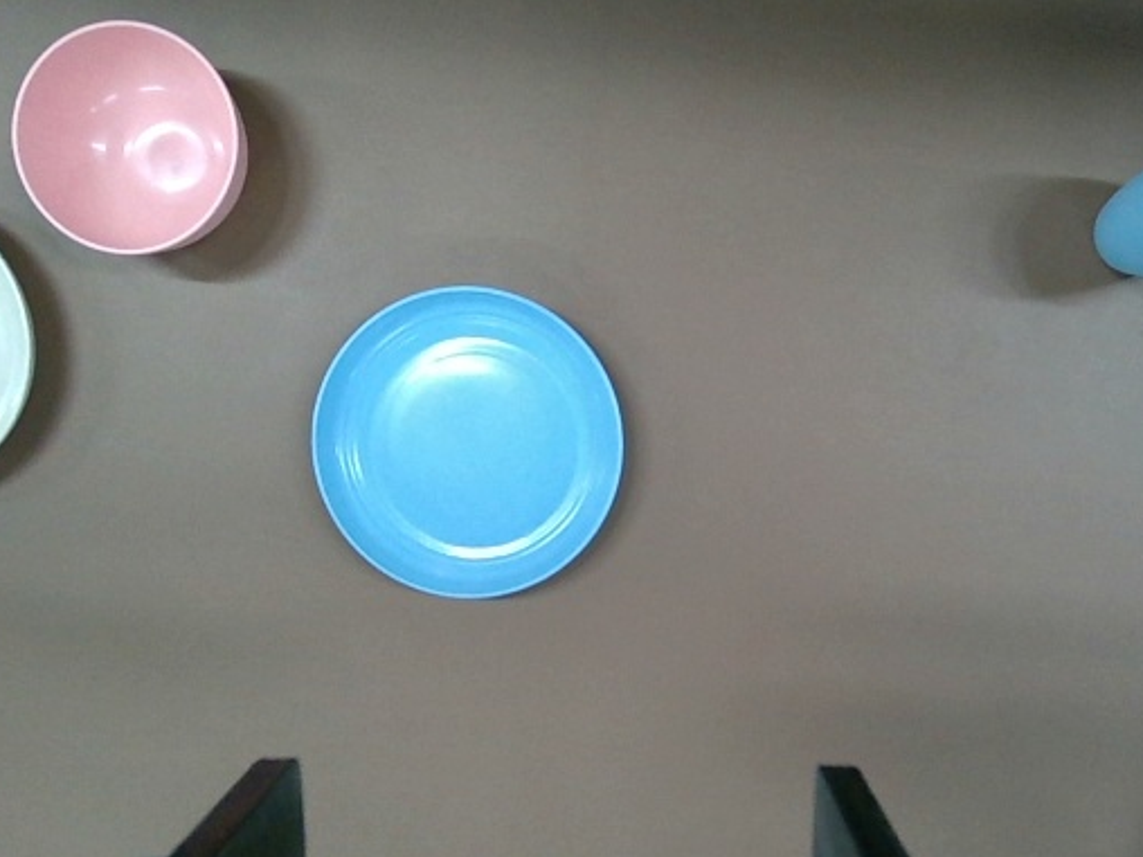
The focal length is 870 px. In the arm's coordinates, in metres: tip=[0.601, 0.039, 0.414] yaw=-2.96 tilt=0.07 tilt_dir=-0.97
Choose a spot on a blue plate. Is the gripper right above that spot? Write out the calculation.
Blue plate: pixel (466, 415)
Going straight down, the gripper lands at: (620, 525)
Offset right in the image ≈ -0.098 m
Offset up in the image ≈ 0.074 m
Image right, in the arm's axes = (cos(yaw), sin(yaw)) = (cos(-2.96), sin(-2.96)) = (-0.984, -0.181)
Image up, in the arm's axes = (-sin(yaw), cos(yaw)) = (0.181, -0.984)
Move = offset right × image right + offset up × image up = -0.098 × (-0.984, -0.181) + 0.074 × (0.181, -0.984) = (0.110, -0.055) m
Target = tip + move = (0.601, 0.039) + (0.110, -0.055) = (0.711, -0.016) m
Distance to move = √(0.110² + (-0.055)²) = 0.123 m
Lined up (within 0.02 m)? 0.123 ≥ 0.02, so no
